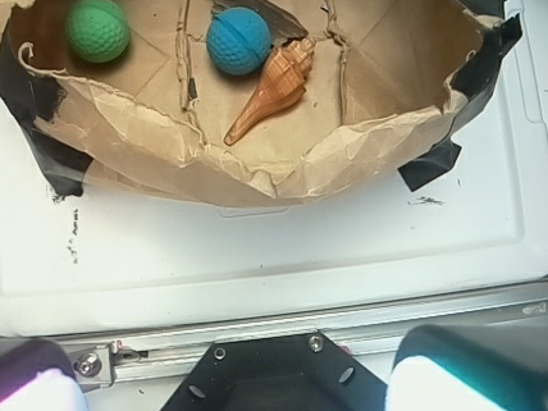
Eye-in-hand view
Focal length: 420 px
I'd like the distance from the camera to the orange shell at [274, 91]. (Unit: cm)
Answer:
27.3 cm.
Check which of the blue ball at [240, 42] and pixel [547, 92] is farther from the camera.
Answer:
Pixel [547, 92].
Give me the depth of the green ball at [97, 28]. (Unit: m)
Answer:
0.245 m.
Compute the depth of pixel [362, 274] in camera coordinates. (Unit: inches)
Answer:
11.2 in.
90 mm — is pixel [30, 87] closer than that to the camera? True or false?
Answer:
False.
